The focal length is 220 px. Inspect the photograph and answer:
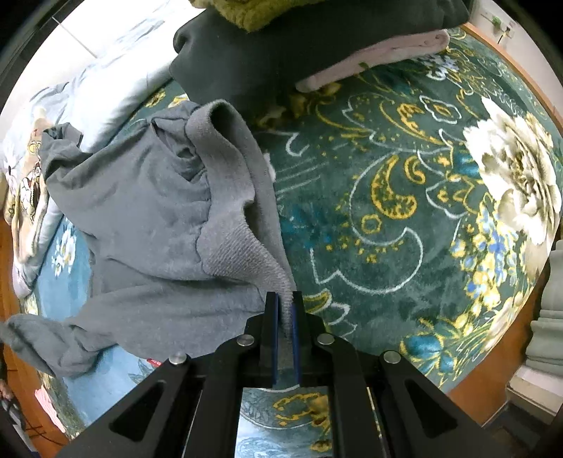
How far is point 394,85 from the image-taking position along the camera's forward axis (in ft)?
0.604

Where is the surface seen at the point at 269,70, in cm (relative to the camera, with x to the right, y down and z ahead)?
(-0.9, -13.8, 13.5)

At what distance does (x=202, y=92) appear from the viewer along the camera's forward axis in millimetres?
156

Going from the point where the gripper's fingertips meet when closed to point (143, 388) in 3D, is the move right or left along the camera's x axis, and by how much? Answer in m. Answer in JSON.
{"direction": "left", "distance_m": 0.047}

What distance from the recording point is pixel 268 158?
0.198 m

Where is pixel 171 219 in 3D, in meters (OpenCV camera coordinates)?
(-0.110, -0.022, 0.199)

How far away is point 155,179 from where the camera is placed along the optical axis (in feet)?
0.701

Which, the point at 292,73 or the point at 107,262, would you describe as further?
the point at 107,262

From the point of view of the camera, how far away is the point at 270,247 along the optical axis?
0.561ft

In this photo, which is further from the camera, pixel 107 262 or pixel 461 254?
pixel 107 262

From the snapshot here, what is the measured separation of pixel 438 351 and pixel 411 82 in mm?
306

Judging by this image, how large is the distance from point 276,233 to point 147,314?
158 millimetres

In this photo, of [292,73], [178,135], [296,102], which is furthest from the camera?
[296,102]

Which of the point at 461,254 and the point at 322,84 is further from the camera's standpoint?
the point at 322,84

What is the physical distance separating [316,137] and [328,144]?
1.4 centimetres

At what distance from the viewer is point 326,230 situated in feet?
0.574

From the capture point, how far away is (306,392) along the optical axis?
0.159 metres

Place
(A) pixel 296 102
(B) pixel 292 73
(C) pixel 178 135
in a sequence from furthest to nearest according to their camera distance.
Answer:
(A) pixel 296 102, (C) pixel 178 135, (B) pixel 292 73

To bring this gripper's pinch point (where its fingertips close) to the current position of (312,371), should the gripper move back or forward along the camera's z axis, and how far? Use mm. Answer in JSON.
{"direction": "back", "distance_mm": 62}

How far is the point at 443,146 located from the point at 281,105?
0.180m

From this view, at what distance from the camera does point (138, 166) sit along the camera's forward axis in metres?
0.230

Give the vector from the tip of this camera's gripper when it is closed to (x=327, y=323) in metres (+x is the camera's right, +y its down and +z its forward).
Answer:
(0.036, 0.030, 0.035)

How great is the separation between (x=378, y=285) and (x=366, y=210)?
6.3 cm

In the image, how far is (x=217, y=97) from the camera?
0.151 meters

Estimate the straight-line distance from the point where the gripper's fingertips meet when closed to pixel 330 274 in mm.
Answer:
56

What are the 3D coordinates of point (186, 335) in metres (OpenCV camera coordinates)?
(-0.088, 0.088, 0.174)

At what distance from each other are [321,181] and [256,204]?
2.37 inches
